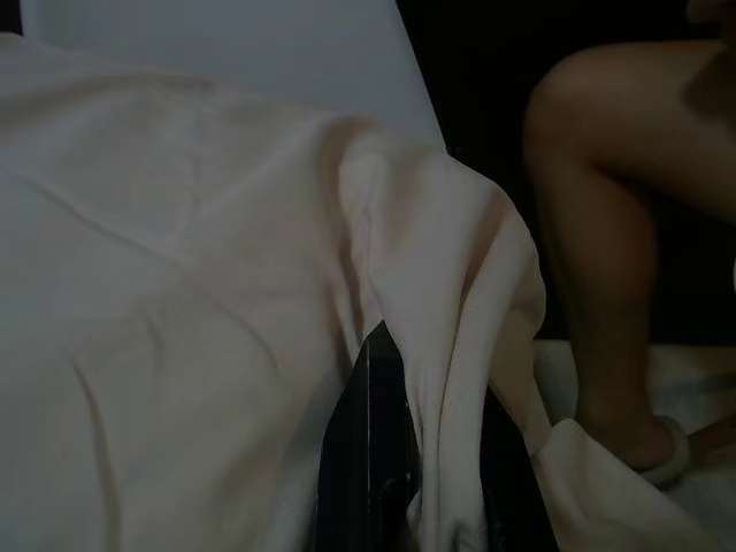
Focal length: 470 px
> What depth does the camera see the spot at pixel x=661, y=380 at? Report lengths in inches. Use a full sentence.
The spot at pixel x=661, y=380 appears at a camera distance of 33.5 inches.
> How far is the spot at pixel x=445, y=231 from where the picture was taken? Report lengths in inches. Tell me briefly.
The depth of the spot at pixel x=445, y=231 is 4.2 inches.
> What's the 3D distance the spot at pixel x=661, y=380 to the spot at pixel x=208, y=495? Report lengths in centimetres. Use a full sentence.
The 3D distance between the spot at pixel x=661, y=380 and the spot at pixel x=208, y=495 comes to 97.3 centimetres.
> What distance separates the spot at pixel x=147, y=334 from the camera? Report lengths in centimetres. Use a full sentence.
The z-distance from the camera to the spot at pixel x=147, y=334 is 10.2 centimetres.
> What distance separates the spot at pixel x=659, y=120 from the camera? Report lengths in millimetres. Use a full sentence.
The spot at pixel x=659, y=120 lies at roughly 380 millimetres from the camera.
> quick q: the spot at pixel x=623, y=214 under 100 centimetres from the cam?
yes
